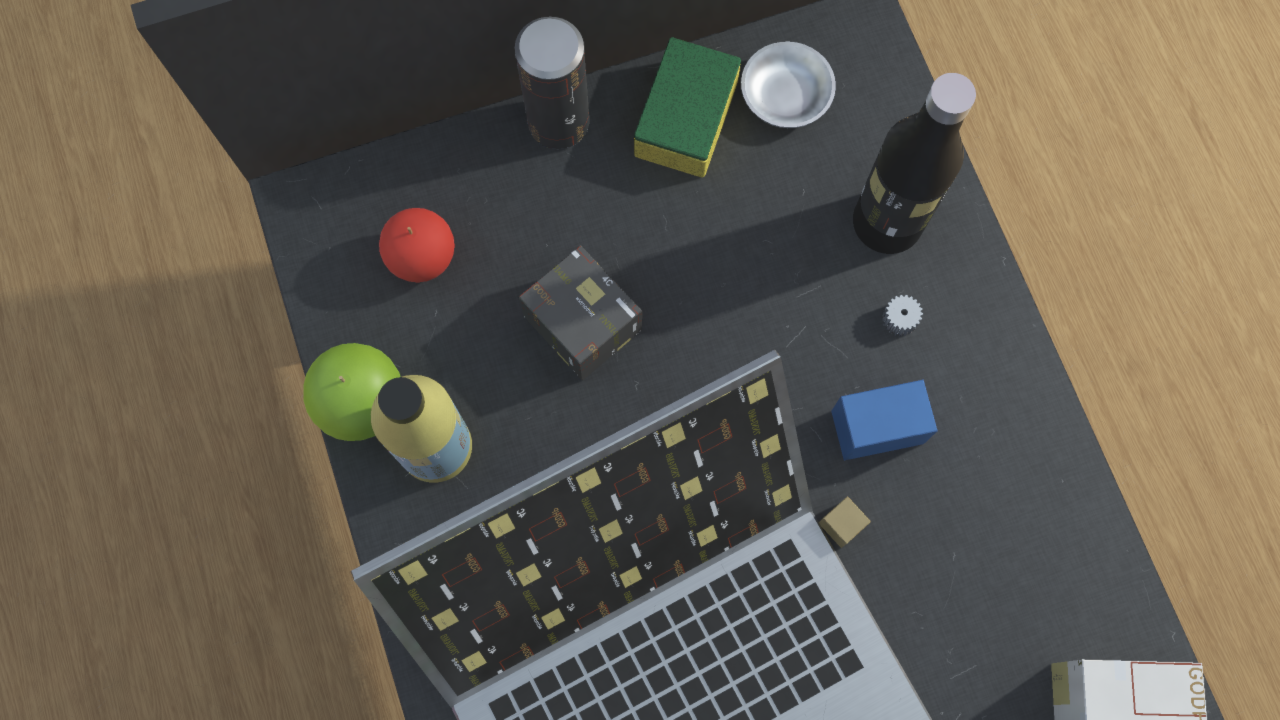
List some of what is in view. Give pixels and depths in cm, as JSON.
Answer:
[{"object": "sponge", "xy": [686, 107], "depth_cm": 106.9}, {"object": "bowl", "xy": [788, 84], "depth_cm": 111.5}]

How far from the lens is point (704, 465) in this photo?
90.6 cm

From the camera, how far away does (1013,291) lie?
1.069 meters

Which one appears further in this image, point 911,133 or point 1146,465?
point 1146,465

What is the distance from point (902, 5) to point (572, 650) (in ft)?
3.921

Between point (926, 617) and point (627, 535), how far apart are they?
0.255 m

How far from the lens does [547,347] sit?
1.055 m

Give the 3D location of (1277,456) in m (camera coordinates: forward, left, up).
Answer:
(1.656, -0.821, -0.124)

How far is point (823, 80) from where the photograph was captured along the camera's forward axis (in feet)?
3.635

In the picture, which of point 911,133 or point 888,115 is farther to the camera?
point 888,115

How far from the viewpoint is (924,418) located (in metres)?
0.989

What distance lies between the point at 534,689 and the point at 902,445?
13.51 inches

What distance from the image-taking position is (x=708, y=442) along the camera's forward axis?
0.890m

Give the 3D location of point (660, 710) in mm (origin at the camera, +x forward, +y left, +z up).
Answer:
(967, -15, -264)

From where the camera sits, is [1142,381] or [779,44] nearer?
[779,44]

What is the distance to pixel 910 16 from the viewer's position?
1.824 m

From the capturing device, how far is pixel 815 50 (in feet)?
3.624

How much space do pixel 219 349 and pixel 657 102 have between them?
33.99 inches
